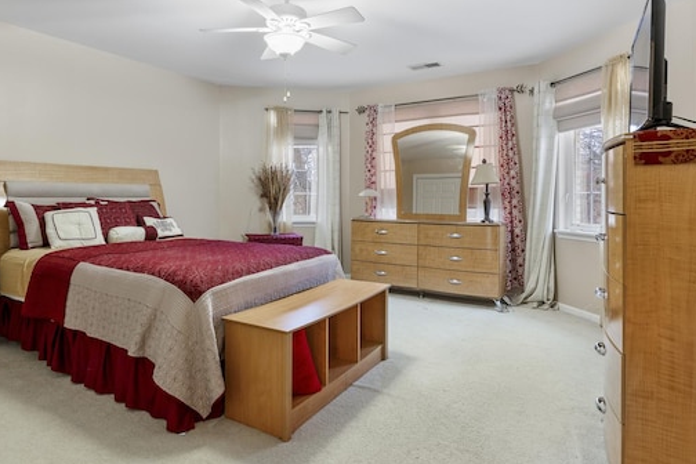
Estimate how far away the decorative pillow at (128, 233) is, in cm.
373.5
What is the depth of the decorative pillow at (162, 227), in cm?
408.2
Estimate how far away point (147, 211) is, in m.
4.246
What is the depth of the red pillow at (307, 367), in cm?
224.4
